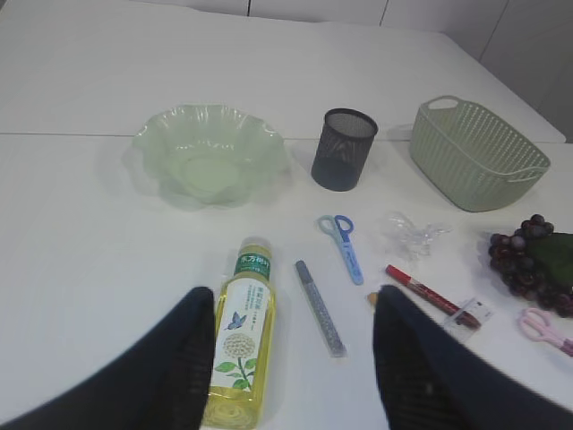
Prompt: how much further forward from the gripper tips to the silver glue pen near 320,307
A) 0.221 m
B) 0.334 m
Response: B) 0.334 m

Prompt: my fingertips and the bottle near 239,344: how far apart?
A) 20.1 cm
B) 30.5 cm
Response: B) 30.5 cm

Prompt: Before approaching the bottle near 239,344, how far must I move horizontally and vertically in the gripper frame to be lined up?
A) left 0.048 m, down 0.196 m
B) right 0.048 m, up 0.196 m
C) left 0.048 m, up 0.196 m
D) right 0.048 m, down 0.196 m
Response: A) left 0.048 m, down 0.196 m

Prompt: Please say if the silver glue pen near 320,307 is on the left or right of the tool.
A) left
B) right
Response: B) right

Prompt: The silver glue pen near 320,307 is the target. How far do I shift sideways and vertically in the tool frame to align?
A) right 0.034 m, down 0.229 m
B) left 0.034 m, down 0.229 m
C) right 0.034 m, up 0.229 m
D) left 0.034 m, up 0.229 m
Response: A) right 0.034 m, down 0.229 m

